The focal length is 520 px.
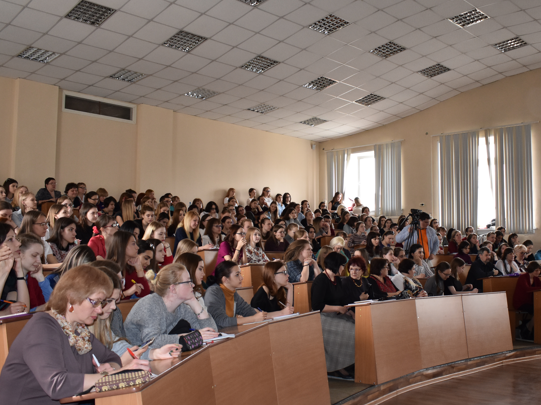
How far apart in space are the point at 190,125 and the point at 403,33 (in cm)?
555

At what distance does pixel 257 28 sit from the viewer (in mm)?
8290

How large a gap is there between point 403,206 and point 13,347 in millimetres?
11861

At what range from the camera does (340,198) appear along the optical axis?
44.1ft

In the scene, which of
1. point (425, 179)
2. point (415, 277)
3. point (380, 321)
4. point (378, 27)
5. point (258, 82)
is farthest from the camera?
point (425, 179)

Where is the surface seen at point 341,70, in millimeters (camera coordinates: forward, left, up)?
(10051, -1402, 2600)

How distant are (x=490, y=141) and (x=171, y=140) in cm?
729

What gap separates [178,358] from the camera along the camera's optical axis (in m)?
2.39

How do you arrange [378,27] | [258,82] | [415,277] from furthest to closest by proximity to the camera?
1. [258,82]
2. [378,27]
3. [415,277]

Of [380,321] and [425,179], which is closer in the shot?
[380,321]

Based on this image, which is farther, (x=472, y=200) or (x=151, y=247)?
(x=472, y=200)

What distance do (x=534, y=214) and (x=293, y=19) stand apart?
267 inches

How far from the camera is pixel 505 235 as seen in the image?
1115 centimetres

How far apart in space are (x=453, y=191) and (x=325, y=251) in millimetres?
7268

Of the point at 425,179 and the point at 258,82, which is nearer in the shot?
the point at 258,82

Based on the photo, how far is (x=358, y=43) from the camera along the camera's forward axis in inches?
356

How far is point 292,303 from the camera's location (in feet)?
16.6

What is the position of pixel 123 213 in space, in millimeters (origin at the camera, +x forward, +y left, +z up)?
(7826, 2156, -159)

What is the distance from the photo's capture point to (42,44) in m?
8.52

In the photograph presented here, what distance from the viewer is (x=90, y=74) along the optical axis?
9724 millimetres

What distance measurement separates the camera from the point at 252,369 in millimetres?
2910

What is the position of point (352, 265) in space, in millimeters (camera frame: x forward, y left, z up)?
(5270, -847, -657)

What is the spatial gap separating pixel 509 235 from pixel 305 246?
6417mm
